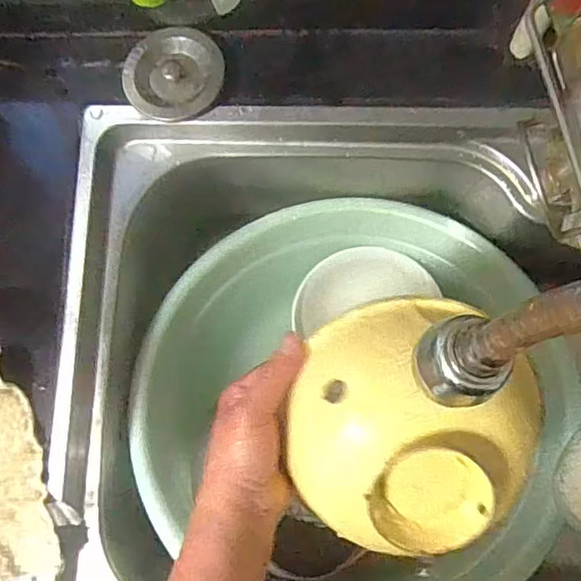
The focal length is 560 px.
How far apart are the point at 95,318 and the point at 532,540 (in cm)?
38.7

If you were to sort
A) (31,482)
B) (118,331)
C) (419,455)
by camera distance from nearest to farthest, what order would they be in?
(419,455)
(31,482)
(118,331)

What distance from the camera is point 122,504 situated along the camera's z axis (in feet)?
1.50

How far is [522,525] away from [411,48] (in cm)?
38.6

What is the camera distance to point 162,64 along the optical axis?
45.5 centimetres

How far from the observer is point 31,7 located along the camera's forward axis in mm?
469

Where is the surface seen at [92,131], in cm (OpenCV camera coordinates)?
(-16.3, -13.0, 45.7)

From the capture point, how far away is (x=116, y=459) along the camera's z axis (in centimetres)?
46.2

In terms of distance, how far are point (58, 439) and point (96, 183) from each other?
0.682 ft

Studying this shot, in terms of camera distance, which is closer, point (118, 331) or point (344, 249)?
point (118, 331)

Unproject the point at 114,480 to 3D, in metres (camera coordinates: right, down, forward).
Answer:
(-0.145, 0.156, 0.457)

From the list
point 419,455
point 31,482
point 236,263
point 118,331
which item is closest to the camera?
point 419,455

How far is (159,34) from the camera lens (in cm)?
46.1

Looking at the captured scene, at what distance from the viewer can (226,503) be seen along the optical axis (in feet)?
1.05

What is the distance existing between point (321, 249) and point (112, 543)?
0.32m

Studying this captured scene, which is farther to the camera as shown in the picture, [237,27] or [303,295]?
[303,295]

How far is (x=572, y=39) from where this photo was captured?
236mm

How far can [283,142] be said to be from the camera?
18.26 inches

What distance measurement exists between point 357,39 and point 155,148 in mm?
190

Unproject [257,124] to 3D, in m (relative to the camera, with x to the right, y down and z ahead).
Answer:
(-0.027, -0.134, 0.449)

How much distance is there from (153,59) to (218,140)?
0.273 feet

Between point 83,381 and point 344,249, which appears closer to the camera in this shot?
point 83,381

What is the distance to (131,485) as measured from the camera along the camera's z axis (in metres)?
0.47
